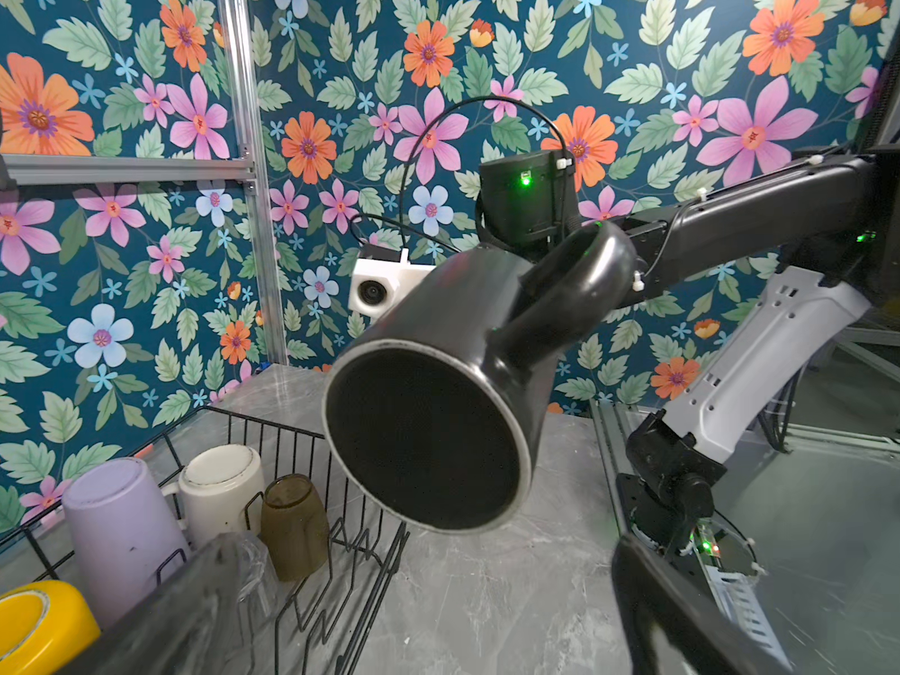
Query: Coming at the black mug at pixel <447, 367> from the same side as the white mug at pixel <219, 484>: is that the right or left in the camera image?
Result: left
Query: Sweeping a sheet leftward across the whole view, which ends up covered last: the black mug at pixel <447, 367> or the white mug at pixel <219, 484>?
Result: the white mug
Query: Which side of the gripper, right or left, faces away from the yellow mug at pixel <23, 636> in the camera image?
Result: right
